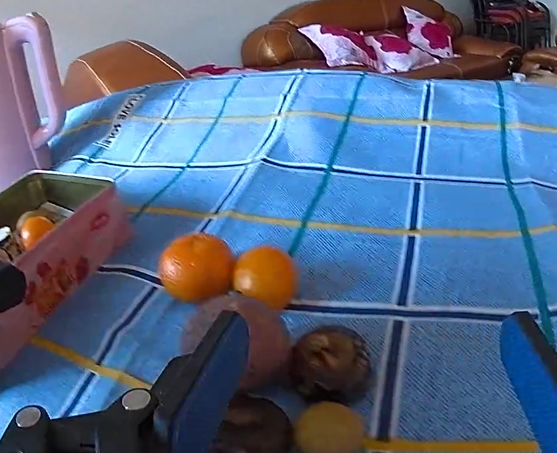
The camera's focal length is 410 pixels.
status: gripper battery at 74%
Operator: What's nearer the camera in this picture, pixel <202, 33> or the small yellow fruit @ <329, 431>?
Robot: small yellow fruit @ <329, 431>
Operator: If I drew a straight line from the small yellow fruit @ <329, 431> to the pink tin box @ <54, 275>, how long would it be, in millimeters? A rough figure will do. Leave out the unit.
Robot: 211
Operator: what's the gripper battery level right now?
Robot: the gripper battery is at 74%.
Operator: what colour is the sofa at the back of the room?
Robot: the sofa is brown.
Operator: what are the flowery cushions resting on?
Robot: on the sofa
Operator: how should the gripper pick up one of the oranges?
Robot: gently, without squeezing too hard
